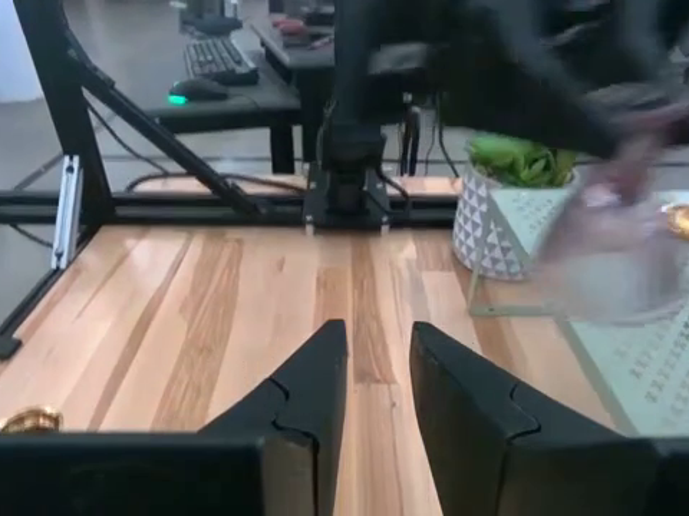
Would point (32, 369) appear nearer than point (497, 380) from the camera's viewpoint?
No

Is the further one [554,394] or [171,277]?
[171,277]

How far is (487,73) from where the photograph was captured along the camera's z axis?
0.606ft

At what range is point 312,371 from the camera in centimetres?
7.7

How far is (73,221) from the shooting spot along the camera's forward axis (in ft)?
1.96

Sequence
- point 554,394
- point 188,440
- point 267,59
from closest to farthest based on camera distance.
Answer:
point 188,440 → point 554,394 → point 267,59

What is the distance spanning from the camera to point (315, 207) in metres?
0.67

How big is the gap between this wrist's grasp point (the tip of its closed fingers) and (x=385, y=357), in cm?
37.0

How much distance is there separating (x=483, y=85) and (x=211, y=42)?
1342 mm

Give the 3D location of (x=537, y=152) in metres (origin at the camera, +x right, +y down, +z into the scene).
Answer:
(0.216, -0.118, 0.526)

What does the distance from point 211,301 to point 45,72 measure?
0.34 m

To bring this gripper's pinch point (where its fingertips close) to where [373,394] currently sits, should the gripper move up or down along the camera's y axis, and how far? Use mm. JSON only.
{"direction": "down", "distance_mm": 107}

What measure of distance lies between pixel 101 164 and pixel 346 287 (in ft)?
1.26

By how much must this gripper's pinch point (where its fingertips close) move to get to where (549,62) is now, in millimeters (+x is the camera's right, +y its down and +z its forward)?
(66, -90, 61)

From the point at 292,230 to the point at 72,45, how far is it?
34.8 cm

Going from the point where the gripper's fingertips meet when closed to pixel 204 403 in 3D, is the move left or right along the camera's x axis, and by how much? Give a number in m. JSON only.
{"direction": "left", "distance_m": 0.134}

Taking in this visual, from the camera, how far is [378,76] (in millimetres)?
195

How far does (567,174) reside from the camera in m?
0.53

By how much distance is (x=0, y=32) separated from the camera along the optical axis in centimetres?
330.9

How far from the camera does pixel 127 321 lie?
501 millimetres

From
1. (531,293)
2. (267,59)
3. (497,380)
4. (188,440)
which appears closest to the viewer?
(188,440)

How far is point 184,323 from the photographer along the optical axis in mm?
501

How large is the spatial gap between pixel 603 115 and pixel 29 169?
10.367 feet

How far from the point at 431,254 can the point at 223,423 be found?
579 mm

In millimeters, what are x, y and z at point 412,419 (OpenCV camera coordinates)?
(59, 141, 408)

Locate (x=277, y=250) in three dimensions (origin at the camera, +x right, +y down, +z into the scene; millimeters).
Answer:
(-89, -10, 623)
